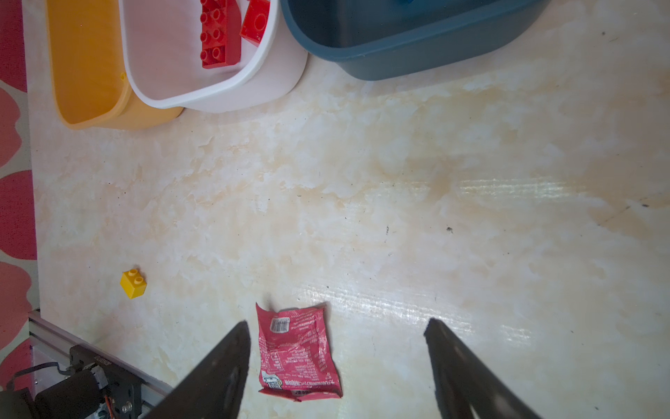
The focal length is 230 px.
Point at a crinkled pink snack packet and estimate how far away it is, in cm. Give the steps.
Location: (297, 355)
Edge pixels: (260, 353), (330, 350)
Size in pixels = √((330 - 260)² + (353 - 350)²) = 70 px
Real size ≈ 6.7 cm
Depth = focal length · real size / size in pixels = 230 · 6.7 / 70 = 22.0 cm
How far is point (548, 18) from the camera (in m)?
0.14
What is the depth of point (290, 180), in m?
0.23
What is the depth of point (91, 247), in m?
0.39
